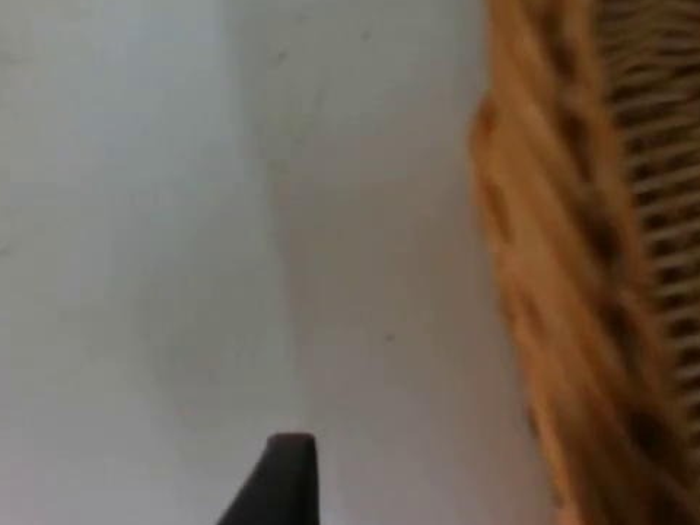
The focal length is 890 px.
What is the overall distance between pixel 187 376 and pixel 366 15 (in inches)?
3.43

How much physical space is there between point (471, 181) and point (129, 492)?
9.6 centimetres

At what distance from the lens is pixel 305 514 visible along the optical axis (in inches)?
5.47

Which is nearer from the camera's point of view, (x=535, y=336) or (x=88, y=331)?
(x=88, y=331)

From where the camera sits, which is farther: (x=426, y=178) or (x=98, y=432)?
(x=426, y=178)

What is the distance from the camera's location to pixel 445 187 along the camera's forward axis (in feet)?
0.641

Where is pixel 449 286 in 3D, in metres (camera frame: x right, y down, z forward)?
(0.021, 0.005, 0.192)

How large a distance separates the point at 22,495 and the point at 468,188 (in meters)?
0.108

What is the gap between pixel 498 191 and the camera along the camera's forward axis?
19.5cm

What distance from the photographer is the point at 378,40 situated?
0.195 metres

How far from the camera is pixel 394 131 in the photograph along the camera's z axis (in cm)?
19.3

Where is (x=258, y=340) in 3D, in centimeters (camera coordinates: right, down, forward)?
(-1.8, 1.5, 17.6)

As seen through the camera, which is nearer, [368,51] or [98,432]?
[98,432]

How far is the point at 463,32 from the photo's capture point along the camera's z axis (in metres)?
0.203

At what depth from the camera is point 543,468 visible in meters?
0.194

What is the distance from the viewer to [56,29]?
0.566ft

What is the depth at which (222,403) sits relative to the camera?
0.172 meters

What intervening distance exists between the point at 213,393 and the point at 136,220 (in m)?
0.036

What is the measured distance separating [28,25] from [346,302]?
0.082 meters

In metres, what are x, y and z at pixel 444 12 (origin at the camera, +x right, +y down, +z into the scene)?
(0.021, -0.057, 0.202)

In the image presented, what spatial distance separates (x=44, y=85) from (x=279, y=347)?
68 mm
